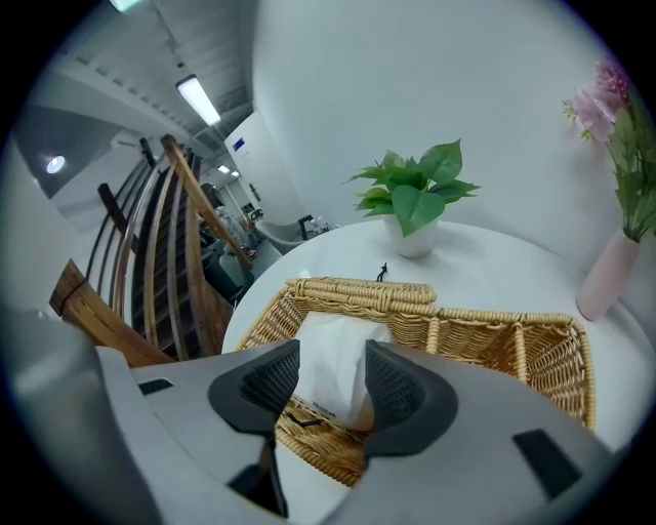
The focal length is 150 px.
proximity winner the surface at (229,169) vs the surface at (280,160): The surface at (280,160)
deeper of the surface at (309,218) and the surface at (251,128): The surface at (251,128)
pixel of the tissue: (330,331)
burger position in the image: No burger visible
